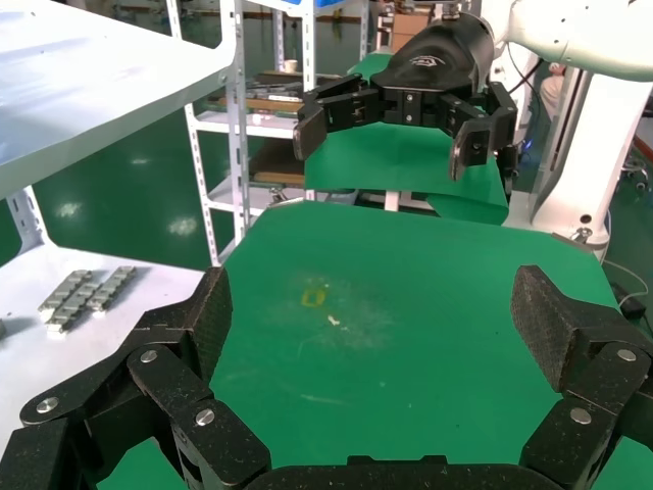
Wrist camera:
Pixel (397, 183) — depth? Answer: ~62.7 inches
the depth at pixel (296, 85)? Answer: ~86.7 inches
Of pixel (500, 189) and pixel (487, 305), which one is farther from the camera? Answer: pixel (500, 189)
What depth does the camera see pixel (469, 312) at? Answer: ~26.4 inches
So how far is pixel (397, 183) from pixel (500, 189)? Answer: ~14.0 inches
How far apart, point to point, are pixel (296, 85) and pixel (489, 250)? Answer: ~65.3 inches
depth from camera for pixel (489, 250) Answer: ~32.3 inches
